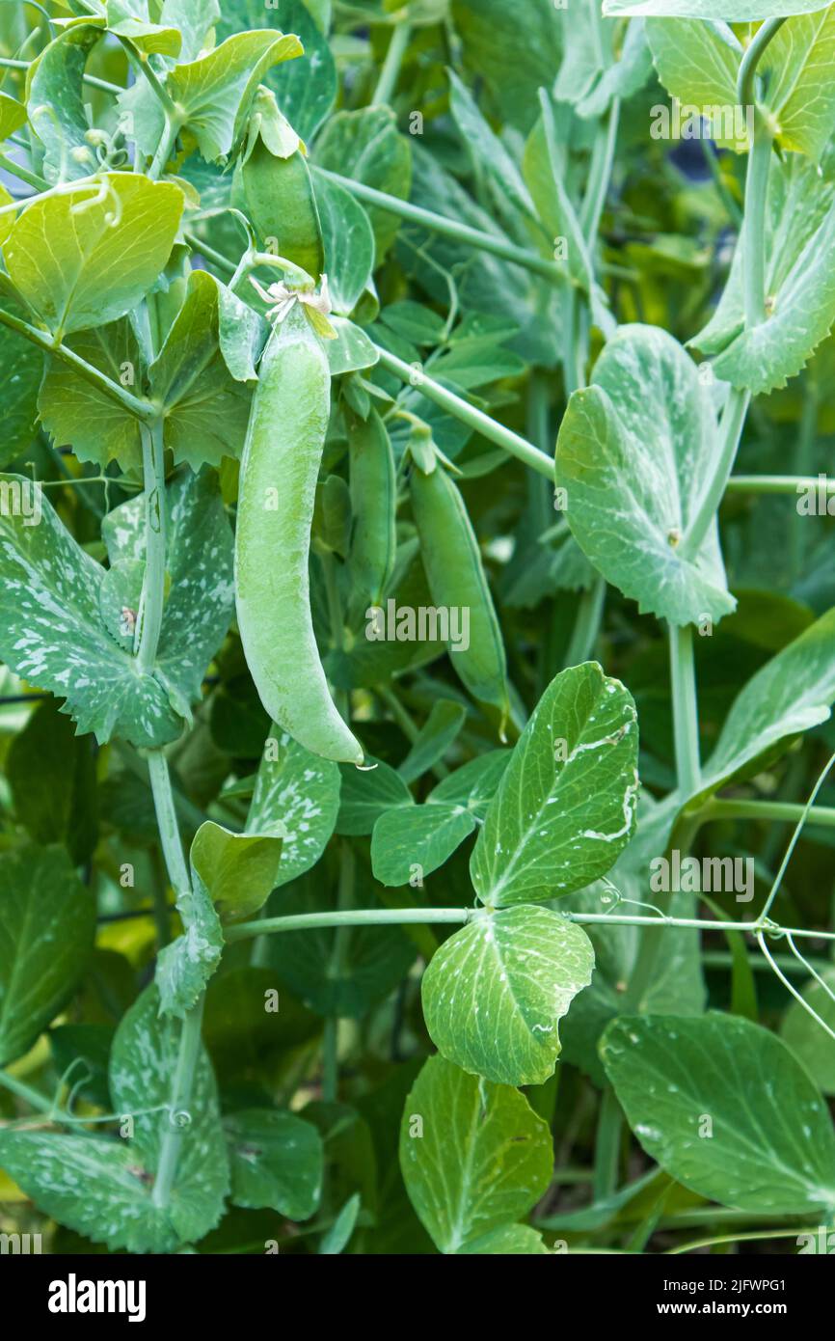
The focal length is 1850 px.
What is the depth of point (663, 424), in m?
0.376
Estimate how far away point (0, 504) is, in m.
0.330
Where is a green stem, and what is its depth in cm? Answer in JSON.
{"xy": [447, 227], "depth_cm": 40.0}
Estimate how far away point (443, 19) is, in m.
0.460
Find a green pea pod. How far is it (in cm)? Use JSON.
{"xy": [287, 540], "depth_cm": 30.2}
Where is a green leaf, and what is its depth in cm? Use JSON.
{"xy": [642, 477], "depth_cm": 36.3}
